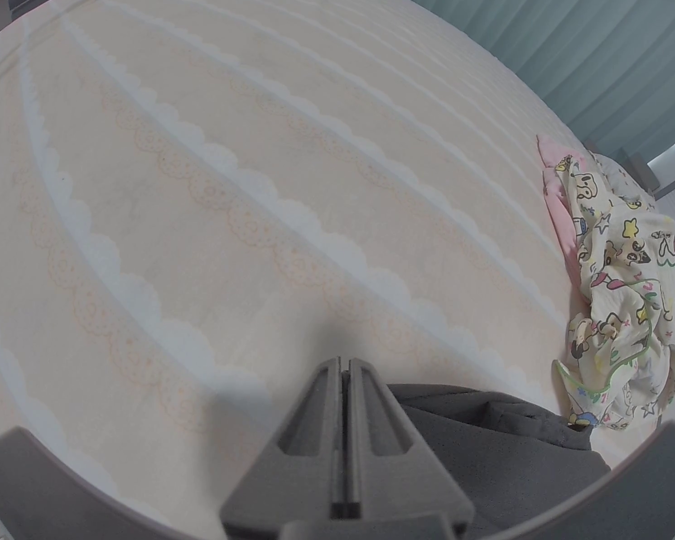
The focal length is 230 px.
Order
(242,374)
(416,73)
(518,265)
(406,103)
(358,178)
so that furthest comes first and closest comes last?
(416,73)
(406,103)
(518,265)
(358,178)
(242,374)

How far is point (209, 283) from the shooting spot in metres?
0.092

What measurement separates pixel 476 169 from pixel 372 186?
0.407 feet

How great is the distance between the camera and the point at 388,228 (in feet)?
0.424

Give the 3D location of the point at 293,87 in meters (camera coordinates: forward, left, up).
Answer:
(0.144, 0.034, 0.136)

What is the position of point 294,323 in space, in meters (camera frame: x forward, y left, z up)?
(0.099, 0.018, -0.023)

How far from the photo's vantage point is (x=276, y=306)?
0.324 feet

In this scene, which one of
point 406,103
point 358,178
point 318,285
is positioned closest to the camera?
point 318,285

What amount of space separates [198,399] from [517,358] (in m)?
0.185

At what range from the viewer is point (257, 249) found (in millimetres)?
103

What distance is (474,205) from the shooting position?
0.536ft

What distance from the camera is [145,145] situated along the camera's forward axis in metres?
0.097

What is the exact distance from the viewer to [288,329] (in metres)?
0.098

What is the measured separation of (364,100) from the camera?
0.536ft

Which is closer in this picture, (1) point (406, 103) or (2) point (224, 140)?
(2) point (224, 140)

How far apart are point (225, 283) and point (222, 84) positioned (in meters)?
0.142

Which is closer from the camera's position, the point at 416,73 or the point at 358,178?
the point at 358,178

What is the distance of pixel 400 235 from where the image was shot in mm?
130

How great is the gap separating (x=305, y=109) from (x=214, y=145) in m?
0.069

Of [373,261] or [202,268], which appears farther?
[373,261]

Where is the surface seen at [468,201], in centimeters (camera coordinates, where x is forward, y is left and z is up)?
(16.2, -10.2, 5.2)

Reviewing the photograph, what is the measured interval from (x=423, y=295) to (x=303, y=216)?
0.249 feet
